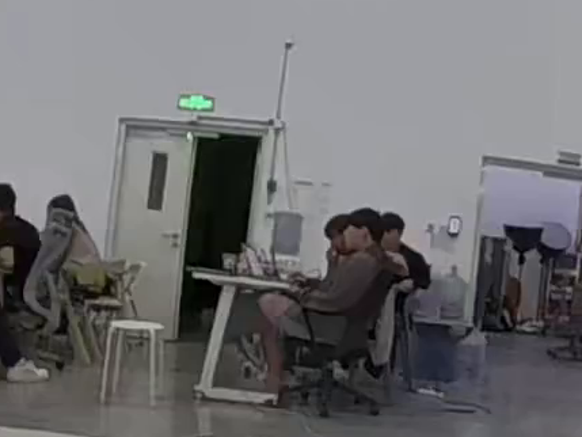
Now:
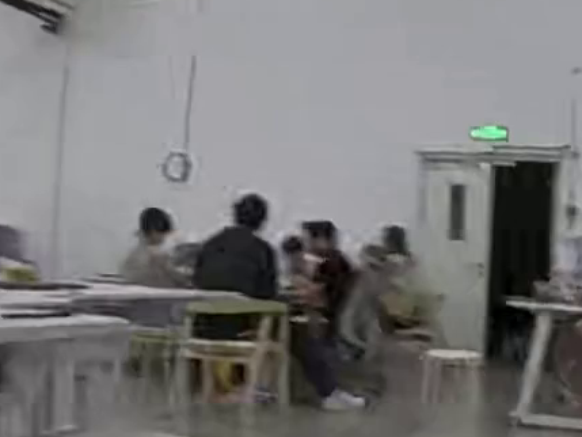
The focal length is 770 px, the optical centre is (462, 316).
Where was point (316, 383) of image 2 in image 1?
[2, 352]
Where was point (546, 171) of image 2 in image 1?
[249, 145]
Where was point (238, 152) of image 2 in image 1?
out of view
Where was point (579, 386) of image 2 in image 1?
[265, 360]
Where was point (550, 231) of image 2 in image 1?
[250, 205]
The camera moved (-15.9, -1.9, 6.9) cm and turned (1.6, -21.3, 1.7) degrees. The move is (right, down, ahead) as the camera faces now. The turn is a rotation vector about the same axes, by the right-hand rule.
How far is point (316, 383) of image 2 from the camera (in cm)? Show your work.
In image 1: (2, 352)
Lens distortion: too large to triangulate
Depth by eye ≈ 486.0 cm
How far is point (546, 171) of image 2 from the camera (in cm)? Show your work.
In image 1: (249, 145)
Lens distortion: too large to triangulate
Depth by eye ≈ 712.9 cm
